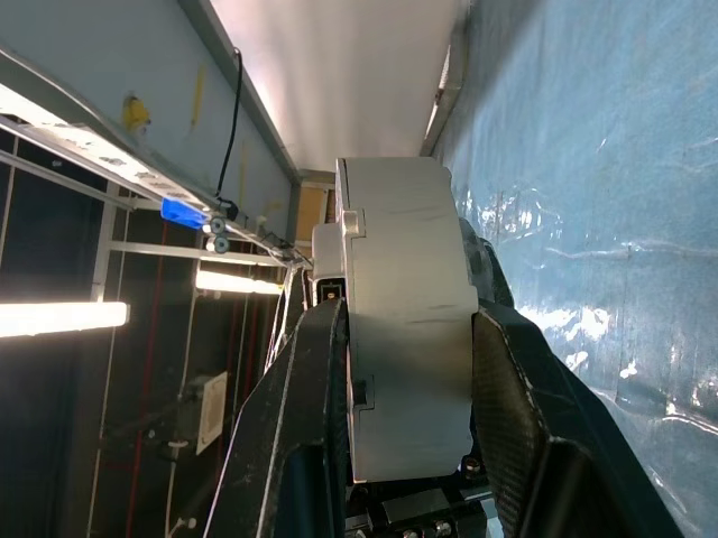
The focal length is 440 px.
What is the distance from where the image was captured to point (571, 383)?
6.7 cm

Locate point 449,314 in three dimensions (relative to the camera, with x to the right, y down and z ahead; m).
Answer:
(0.018, 0.008, 0.086)

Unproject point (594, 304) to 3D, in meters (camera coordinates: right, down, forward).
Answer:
(0.130, 0.017, 0.240)

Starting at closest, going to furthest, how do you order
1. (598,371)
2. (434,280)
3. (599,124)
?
(434,280)
(598,371)
(599,124)

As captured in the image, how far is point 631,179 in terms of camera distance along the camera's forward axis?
221mm

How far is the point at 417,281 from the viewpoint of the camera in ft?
0.29

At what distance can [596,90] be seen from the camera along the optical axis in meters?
0.27

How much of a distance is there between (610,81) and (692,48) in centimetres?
6.7

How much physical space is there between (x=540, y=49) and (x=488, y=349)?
396mm

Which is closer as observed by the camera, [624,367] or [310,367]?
[310,367]

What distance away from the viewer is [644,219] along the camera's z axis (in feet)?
0.68

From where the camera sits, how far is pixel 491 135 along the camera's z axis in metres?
0.53

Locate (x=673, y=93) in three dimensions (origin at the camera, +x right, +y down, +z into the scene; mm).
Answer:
(143, -81, 197)

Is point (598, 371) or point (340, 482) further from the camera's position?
point (598, 371)

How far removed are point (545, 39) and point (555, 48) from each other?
0.04 meters

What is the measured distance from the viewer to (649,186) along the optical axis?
0.674 ft

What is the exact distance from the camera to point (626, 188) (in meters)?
0.23

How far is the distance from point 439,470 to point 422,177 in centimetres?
6.7

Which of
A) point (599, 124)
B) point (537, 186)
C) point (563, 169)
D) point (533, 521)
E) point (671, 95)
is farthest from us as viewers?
point (537, 186)

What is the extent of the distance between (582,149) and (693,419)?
0.18m

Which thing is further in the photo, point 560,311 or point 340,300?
point 560,311

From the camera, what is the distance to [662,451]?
6.84 inches

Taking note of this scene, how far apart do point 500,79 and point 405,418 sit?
0.52 m
